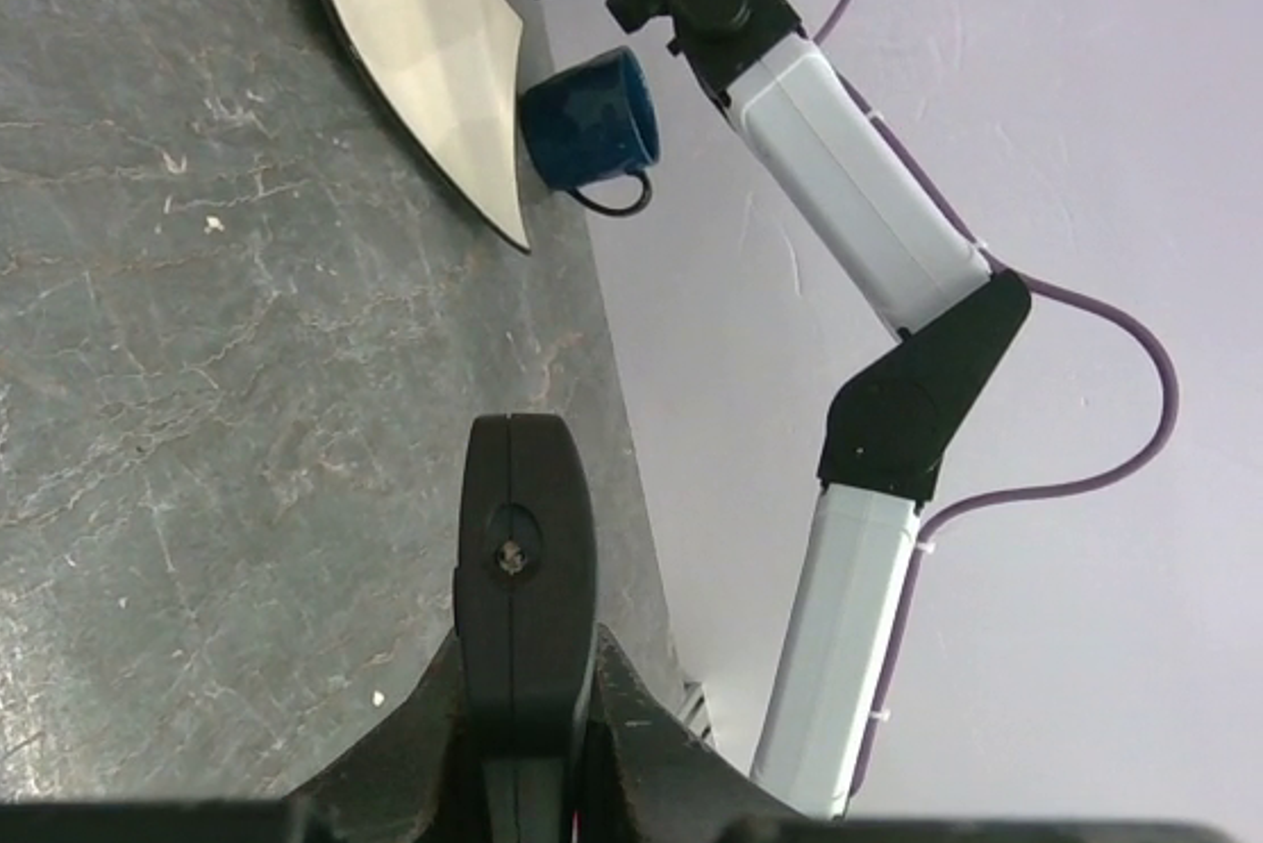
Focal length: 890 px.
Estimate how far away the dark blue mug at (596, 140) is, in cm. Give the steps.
Real size ~ 10.5 cm
Edges: (532, 162), (655, 121)
Size in the image = sqrt((655 - 532)**2 + (162 - 121)**2) = 130 px
Depth = focal length * real size / size in the image = 890 * 10.5 / 130 = 71.9 cm
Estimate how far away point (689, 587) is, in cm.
84.4
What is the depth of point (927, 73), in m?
0.718
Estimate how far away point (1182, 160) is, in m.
0.667
